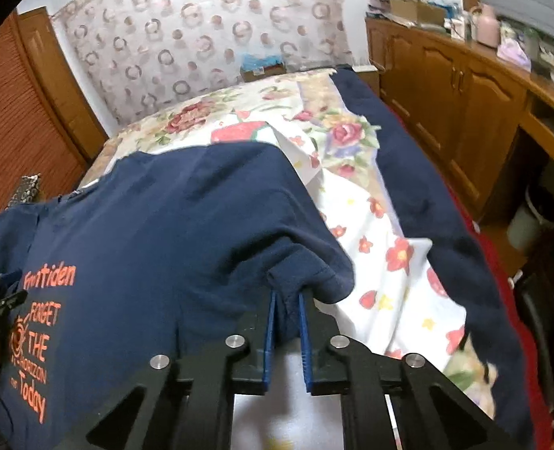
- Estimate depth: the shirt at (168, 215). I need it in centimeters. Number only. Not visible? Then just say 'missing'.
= 20.4
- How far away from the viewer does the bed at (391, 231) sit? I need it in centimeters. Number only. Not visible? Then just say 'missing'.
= 42.7
